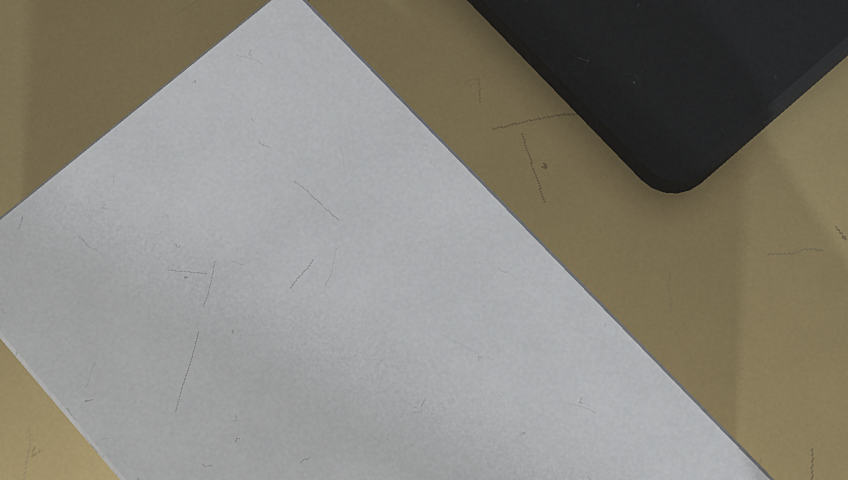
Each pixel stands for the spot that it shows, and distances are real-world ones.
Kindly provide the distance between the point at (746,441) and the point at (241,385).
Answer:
11.4 centimetres
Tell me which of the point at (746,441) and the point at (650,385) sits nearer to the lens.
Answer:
the point at (650,385)
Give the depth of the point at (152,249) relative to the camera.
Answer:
26.4 centimetres
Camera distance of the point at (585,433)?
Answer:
25.4 centimetres
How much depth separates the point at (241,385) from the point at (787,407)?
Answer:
5.4 centimetres
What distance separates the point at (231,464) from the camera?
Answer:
25.3 centimetres
